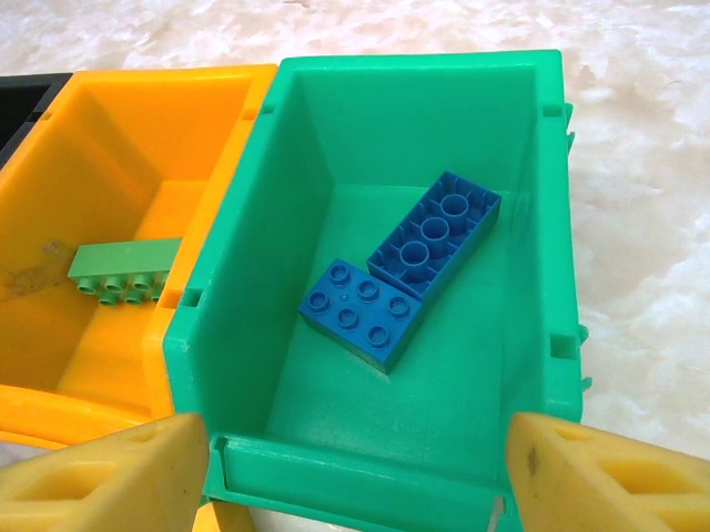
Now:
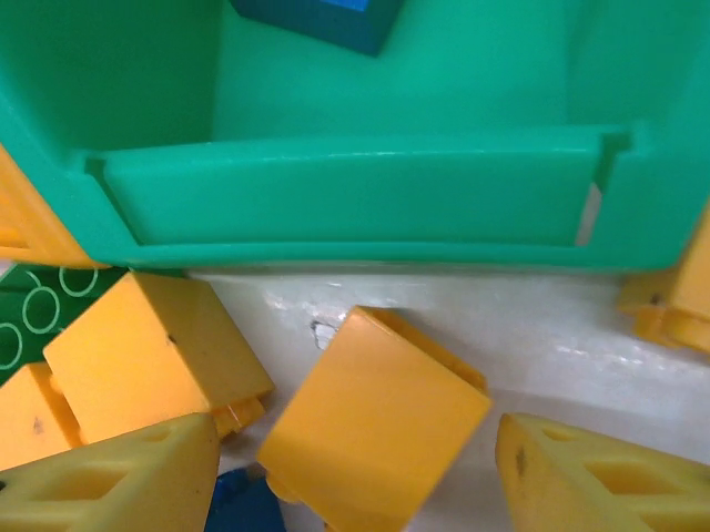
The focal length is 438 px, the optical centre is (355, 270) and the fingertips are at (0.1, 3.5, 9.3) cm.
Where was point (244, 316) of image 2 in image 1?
out of view
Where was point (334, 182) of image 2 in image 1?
[353, 484]
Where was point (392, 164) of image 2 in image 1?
[385, 482]
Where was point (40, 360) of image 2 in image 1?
out of view
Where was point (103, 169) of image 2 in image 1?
[225, 443]
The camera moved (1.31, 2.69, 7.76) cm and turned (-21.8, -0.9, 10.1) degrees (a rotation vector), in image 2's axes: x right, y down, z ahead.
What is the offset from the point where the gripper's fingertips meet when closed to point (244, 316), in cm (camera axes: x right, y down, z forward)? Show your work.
Same point in image 1: out of view, so can't triangulate
Depth: about 12.7 cm
Right of the camera = (x - centre x) * depth / focal length = (244 - 355) * 12.7 / 438 = -3.2 cm
Down from the camera = (y - centre y) * depth / focal length = (316 - 270) * 12.7 / 438 = 1.3 cm
From the fingertips = (right, down, depth) - fingertips = (-3.2, 1.3, 12.7) - (0.1, 3.5, 9.3) = (-3.3, -2.2, 3.4) cm
If I closed now, would that point be between the fingertips? no
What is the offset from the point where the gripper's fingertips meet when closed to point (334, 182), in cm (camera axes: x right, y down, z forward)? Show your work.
Same point in image 1: (353, 484)
Lens distortion: small
Corrected for the turn = (353, 484) rotated by (21.8, 0.9, -10.1) degrees = (380, 300)
Parallax in y = 300 - 182 = 118 px
Pixels from centre = 300 - 270 = 30 px
Depth = (focal length * move down - pixels from centre * move ahead) / parallax = (438 * 2.69 - 30 * 7.76) / 118 = (1178.22 - 232.8) / 118 = 945.42 / 118 = 8.0 cm
Right of the camera = (x - centre x) * depth / focal length = (334 - 355) * 8.0 / 438 = -0.4 cm
Down from the camera = (y - centre y) * depth / focal length = (182 - 270) * 8.0 / 438 = -1.6 cm
From the fingertips = (right, down, depth) - fingertips = (-0.4, -1.6, 8.0) - (0.1, 3.5, 9.3) = (-0.5, -5.1, -1.3) cm
If I closed now, would that point be between the fingertips? no
